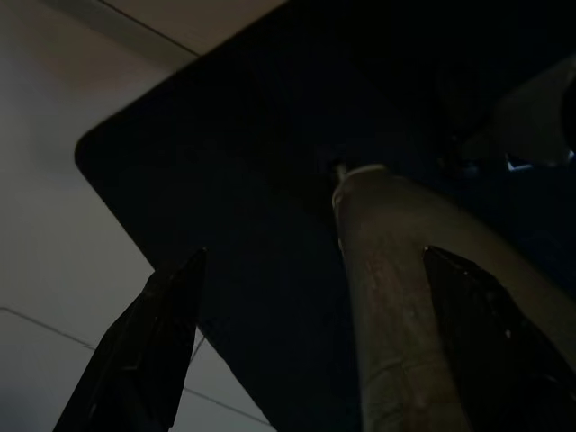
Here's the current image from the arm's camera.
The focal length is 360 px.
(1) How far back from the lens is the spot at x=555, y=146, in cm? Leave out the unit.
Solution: 28.7
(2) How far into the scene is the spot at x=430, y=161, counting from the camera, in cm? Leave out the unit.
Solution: 59.5
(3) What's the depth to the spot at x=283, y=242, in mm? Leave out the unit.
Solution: 626
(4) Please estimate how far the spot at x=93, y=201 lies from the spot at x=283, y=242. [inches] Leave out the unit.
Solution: 12.9
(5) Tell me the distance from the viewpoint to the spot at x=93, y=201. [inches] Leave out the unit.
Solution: 23.4
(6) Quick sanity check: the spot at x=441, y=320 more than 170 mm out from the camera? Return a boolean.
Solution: false
